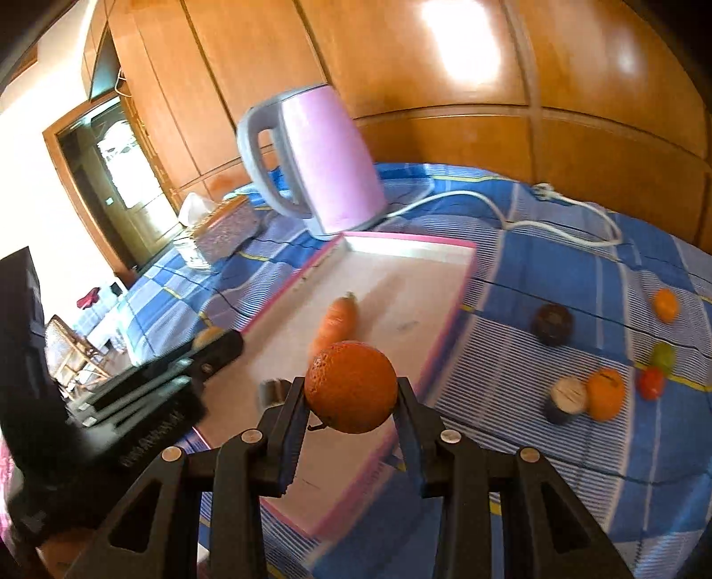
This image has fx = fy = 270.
[request] If you measured from the camera, would the spot at pixel column 404, row 152 or the spot at pixel column 400, row 415 be closer?
[reply] the spot at pixel column 400, row 415
[request] Does the spot at pixel column 156, row 246 lie beyond 190 centimetres of the camera? Write 1 for yes and 0 for no.
[reply] 1
[request] Depth reading at the spot at pixel column 426, row 541? No need to be exact. Write numbers in words.
[reply] twelve centimetres
[request] What is the depth value of the spot at pixel column 414, row 321? No need to be exact. Write numbers in words.
[reply] twenty-five centimetres
[request] What depth would a depth sensor at the camera report for the spot at pixel column 329, row 382? No need to be exact. Write numbers in words.
[reply] ten centimetres
